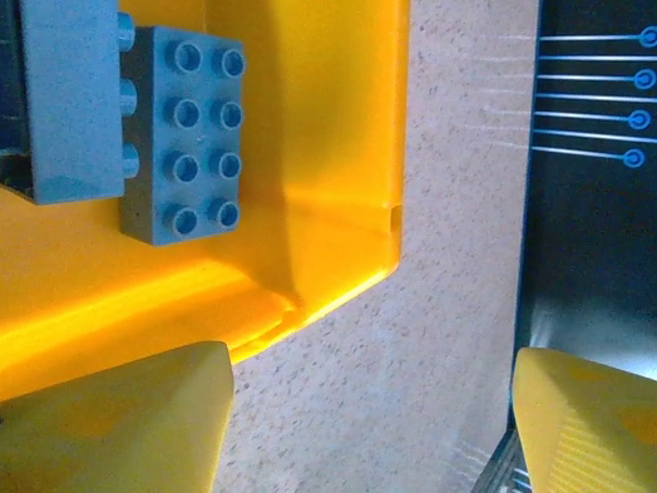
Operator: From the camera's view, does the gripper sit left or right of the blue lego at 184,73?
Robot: right
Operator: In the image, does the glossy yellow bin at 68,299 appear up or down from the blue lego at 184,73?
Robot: down
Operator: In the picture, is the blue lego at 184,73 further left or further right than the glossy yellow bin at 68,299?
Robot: right
